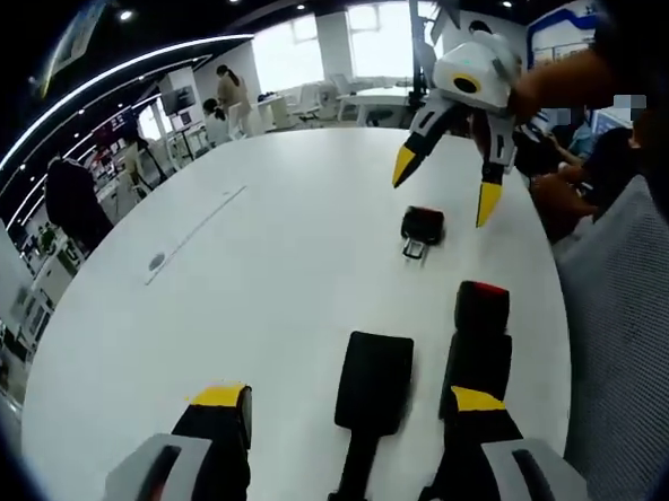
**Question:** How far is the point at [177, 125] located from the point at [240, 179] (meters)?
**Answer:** About 3.843 metres.

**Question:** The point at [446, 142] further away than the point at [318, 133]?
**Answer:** No.

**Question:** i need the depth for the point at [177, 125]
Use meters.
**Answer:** About 2.927 metres.

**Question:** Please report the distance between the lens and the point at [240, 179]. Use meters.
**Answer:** About 0.533 metres.

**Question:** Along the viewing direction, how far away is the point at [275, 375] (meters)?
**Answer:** About 0.189 metres.

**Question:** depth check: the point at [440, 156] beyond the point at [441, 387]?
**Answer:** Yes.

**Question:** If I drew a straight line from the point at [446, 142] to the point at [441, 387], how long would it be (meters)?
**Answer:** About 0.625 metres.

